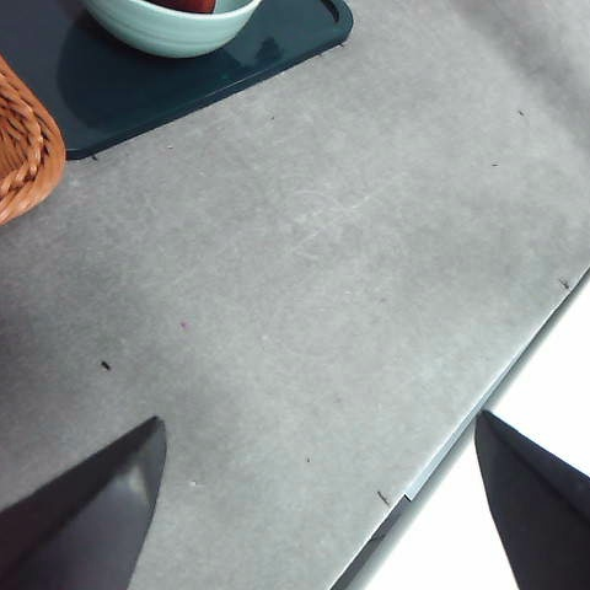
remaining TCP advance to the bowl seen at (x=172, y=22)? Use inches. 9.3 in
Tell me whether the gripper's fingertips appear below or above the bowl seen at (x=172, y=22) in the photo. Below
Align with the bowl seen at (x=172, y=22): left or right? Left
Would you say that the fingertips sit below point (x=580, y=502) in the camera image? No
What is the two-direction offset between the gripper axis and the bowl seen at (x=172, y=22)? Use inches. 3.3 in left and 4.1 in up
